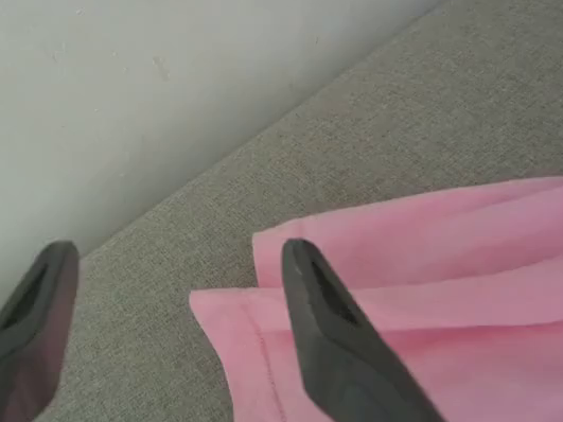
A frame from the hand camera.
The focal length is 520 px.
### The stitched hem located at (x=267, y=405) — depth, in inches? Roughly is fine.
8 in.

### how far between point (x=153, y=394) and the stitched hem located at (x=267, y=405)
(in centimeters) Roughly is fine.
5 cm.

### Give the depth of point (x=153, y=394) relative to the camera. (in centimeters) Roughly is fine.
22 cm.

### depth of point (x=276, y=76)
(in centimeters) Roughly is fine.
38 cm.

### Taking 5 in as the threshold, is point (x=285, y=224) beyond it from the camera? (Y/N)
Y.

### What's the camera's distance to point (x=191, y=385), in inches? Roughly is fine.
9 in.

